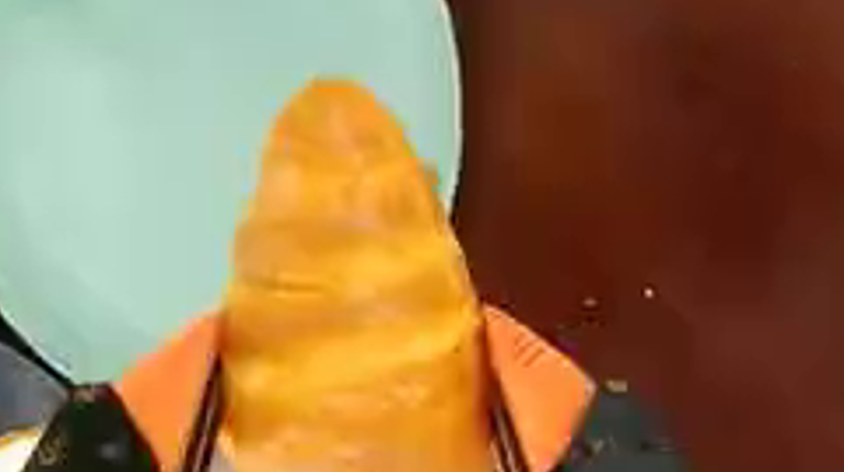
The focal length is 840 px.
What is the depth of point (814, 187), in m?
0.252
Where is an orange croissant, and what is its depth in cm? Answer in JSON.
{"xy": [355, 316], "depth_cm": 16.7}
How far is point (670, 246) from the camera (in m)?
0.272
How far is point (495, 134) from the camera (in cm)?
29.0
